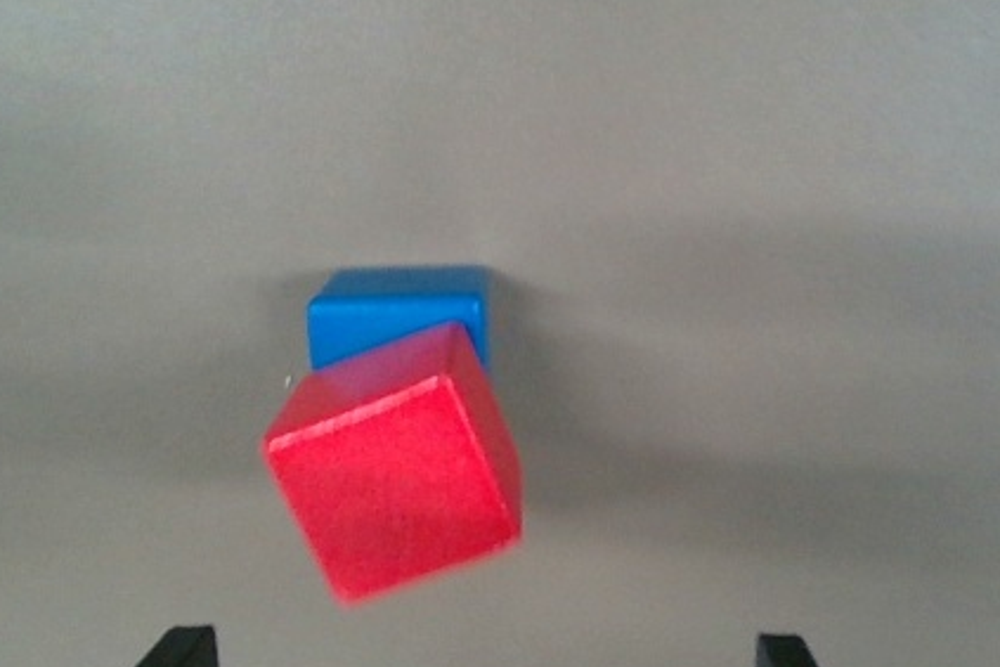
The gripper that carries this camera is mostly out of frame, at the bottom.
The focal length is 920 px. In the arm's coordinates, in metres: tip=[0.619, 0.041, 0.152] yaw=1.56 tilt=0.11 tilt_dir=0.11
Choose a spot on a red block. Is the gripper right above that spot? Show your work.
Red block: pixel (393, 493)
Where the gripper would land: (506, 510)
Offset right in the image: about -0.028 m
Offset up in the image: about 0.005 m
Image right, in the arm's axes = (cos(yaw), sin(yaw)) = (cos(1.56), sin(1.56)) = (0.011, 1.000)
Image up, in the arm's axes = (-sin(yaw), cos(yaw)) = (-1.000, 0.011)
Move = offset right * image right + offset up * image up = -0.028 * (0.011, 1.000) + 0.005 * (-1.000, 0.011) = (-0.005, -0.028) m
Goal = tip + move = (0.619, 0.041) + (-0.005, -0.028) = (0.614, 0.013) m
Length of the move = sqrt((-0.005)^2 + (-0.028)^2) = 0.028 m
Lined up (within 0.02 m)? 0.028 >= 0.02, so no
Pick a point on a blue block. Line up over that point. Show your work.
Blue block: pixel (405, 313)
Where the gripper would land: (506, 510)
Offset right in the image: about -0.029 m
Offset up in the image: about 0.040 m
Image right, in the arm's axes = (cos(yaw), sin(yaw)) = (cos(1.56), sin(1.56)) = (0.011, 1.000)
Image up, in the arm's axes = (-sin(yaw), cos(yaw)) = (-1.000, 0.011)
Move = offset right * image right + offset up * image up = -0.029 * (0.011, 1.000) + 0.040 * (-1.000, 0.011) = (-0.040, -0.029) m
Goal = tip + move = (0.619, 0.041) + (-0.040, -0.029) = (0.579, 0.012) m
Length of the move = sqrt((-0.040)^2 + (-0.029)^2) = 0.049 m
Lined up before moving (within 0.02 m)? 0.049 >= 0.02, so no
